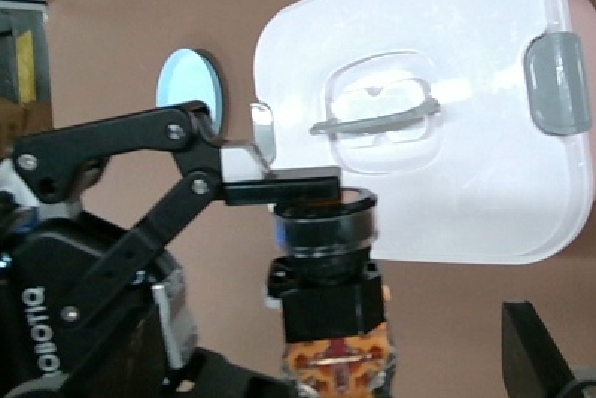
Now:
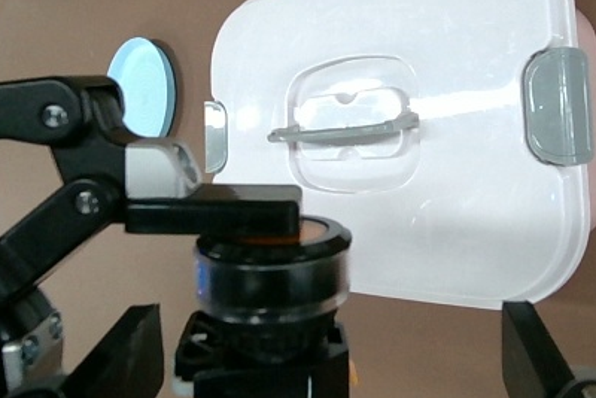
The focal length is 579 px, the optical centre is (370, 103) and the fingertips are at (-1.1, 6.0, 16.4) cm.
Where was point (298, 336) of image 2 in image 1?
[346, 265]
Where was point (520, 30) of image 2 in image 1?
[520, 20]
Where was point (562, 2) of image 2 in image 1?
out of view
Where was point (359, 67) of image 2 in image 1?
[384, 63]
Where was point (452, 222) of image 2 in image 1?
[473, 193]
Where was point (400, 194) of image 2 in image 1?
[427, 171]
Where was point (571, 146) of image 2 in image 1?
[570, 118]
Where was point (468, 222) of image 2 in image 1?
[487, 192]
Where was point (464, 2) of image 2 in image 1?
out of view
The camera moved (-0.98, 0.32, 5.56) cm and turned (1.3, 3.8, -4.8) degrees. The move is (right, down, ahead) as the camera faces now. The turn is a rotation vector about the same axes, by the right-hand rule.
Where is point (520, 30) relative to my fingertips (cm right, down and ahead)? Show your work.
In image 1: (520, 20)
Lens distortion: small
Corrected for the turn = (520, 20) rotated by (-1.3, -3.8, 4.8) degrees = (485, 46)
Parallax in x = 485 − 520 = -35 px
Pixels from centre = 485 − 370 = 115 px
Depth = (focal length × move right − pixels from centre × move ahead) ÷ parallax = (579 × (-0.98) − 115 × 5.56) ÷ (-35) = (-567.42 − 639.4) ÷ (-35) = -1206.82 ÷ (-35) = 34.5 cm
Right of the camera = (x − centre x) × depth ÷ focal length = (520 − 370) × 34.5 ÷ 579 = 8.9 cm
Down from the camera = (y − centre y) × depth ÷ focal length = (30 − 103) × 34.5 ÷ 579 = -4.3 cm
From the fingertips = (right, down, depth) − fingertips = (8.9, -4.3, 34.5) − (-1.1, 6.0, 16.4) = (10.0, -10.3, 18.1) cm
Is that point where the fingertips would close? no
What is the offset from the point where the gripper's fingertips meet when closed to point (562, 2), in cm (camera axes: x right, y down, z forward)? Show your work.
In image 1: out of view, so can't triangulate
Depth by eye ≈ 33.2 cm
Right of the camera = (x − centre x) × depth ÷ focal length = (562 − 370) × 33.2 ÷ 579 = 11.0 cm
Down from the camera = (y − centre y) × depth ÷ focal length = (2 − 103) × 33.2 ÷ 579 = -5.8 cm
From the fingertips = (right, down, depth) − fingertips = (11.0, -5.8, 33.2) − (-1.1, 6.0, 16.4) = (12.1, -11.8, 16.8) cm
Is that point where the fingertips would close? no
